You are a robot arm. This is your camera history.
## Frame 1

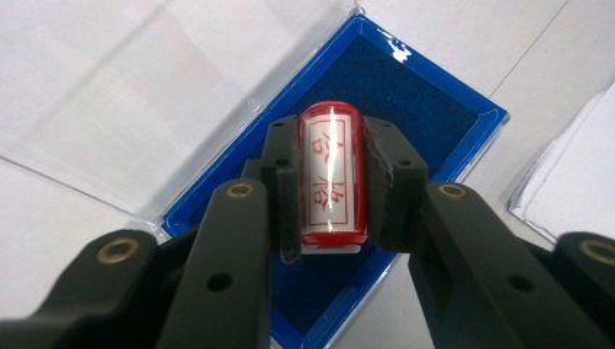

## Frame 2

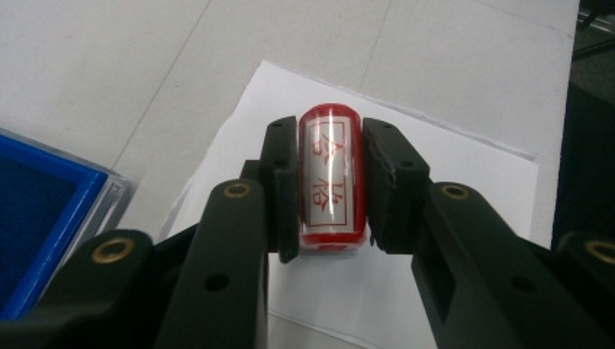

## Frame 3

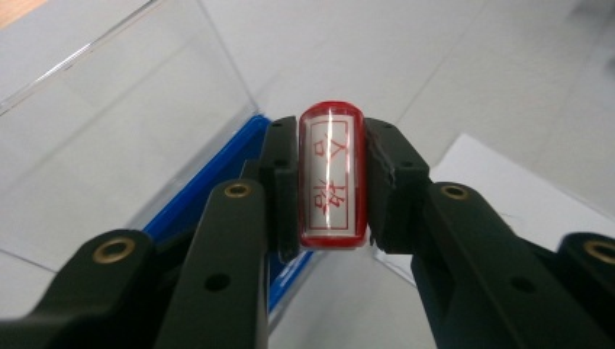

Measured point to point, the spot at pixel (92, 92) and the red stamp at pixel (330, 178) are 21.7 cm apart.
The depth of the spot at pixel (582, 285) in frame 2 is 5.8 cm.
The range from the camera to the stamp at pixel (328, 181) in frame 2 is 10.1 cm.
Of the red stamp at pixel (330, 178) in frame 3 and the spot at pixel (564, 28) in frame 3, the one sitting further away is the spot at pixel (564, 28) in frame 3.
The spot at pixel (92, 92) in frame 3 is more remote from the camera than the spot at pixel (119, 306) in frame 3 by 17.7 cm.
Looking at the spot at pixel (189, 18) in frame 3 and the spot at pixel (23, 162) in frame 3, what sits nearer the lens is the spot at pixel (23, 162) in frame 3.
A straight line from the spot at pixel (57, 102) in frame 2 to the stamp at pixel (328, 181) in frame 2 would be 13.5 cm long.
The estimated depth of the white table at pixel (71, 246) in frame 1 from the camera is 14.7 cm.
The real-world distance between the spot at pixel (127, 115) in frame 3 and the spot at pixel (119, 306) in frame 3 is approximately 20.5 cm.
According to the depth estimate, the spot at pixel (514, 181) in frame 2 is 15.0 cm from the camera.
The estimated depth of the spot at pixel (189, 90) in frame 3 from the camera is 23.0 cm.
